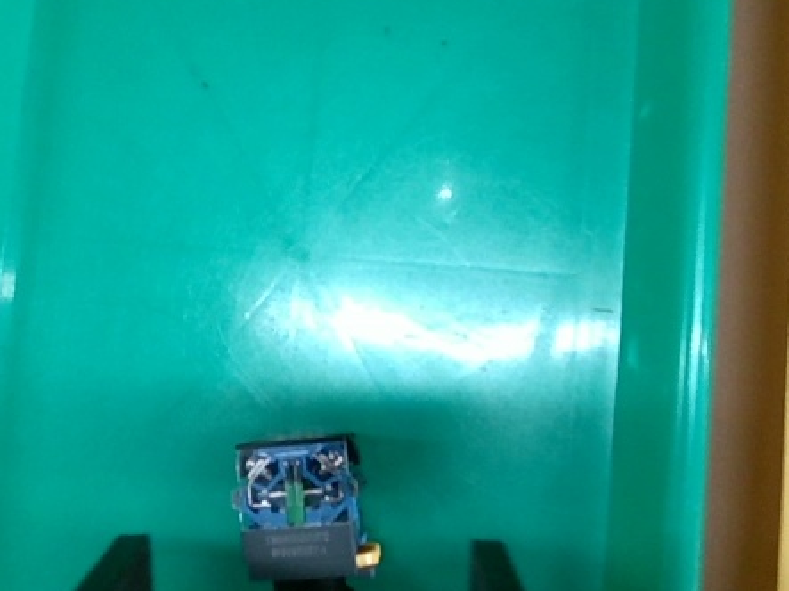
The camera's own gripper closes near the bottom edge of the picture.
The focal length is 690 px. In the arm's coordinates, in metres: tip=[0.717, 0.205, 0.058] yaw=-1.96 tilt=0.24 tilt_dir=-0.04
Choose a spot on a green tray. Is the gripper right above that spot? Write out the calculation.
Green tray: pixel (282, 162)
Going straight down, the gripper lands at: (330, 542)
Offset right in the image ~ -0.019 m
Offset up in the image ~ 0.120 m
Image right, in the arm's axes = (cos(yaw), sin(yaw)) = (cos(-1.96), sin(-1.96)) = (-0.379, -0.925)
Image up, in the arm's axes = (-sin(yaw), cos(yaw)) = (0.925, -0.379)
Move = offset right * image right + offset up * image up = -0.019 * (-0.379, -0.925) + 0.120 * (0.925, -0.379) = (0.118, -0.028) m
New position = tip + move = (0.717, 0.205) + (0.118, -0.028) = (0.835, 0.177) m
Distance to move = sqrt(0.118**2 + (-0.028)**2) = 0.121 m
Lined up (within 0.02 m)? 0.121 >= 0.02, so no
